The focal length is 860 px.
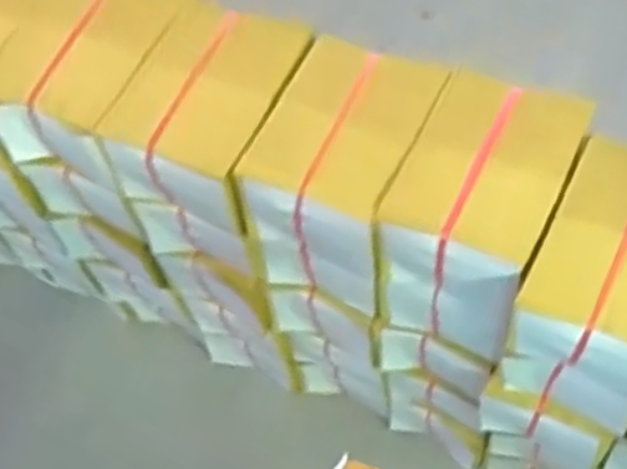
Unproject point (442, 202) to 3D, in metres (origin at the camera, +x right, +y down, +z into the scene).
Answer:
(0.129, -0.032, 0.863)

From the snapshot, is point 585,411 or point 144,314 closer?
point 585,411

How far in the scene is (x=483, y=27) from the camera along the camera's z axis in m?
1.677

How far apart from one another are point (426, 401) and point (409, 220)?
40.0cm

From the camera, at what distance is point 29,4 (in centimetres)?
106.6

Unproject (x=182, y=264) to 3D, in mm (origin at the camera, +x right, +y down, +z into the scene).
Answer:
(-166, 40, 1124)

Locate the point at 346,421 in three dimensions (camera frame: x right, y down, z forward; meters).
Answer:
(0.053, 0.299, 1.362)

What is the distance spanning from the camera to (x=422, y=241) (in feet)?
2.831

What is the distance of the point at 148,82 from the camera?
3.288 ft

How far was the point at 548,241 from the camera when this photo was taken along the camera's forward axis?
819 mm

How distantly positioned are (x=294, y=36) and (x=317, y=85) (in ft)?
0.232

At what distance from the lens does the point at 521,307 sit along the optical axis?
792mm

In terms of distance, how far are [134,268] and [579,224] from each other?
0.654m

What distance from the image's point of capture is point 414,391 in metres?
1.171

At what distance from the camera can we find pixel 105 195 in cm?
107.1

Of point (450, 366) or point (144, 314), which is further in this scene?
point (144, 314)

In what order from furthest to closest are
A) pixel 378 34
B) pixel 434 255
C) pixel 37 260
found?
1. pixel 378 34
2. pixel 37 260
3. pixel 434 255

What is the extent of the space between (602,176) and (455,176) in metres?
0.146

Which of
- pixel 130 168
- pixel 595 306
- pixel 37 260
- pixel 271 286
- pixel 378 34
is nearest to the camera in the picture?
pixel 595 306

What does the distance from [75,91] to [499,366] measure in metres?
0.565

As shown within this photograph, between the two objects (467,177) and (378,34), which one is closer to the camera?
(467,177)

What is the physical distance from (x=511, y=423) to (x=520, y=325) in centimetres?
25.1

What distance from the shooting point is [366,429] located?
1336mm
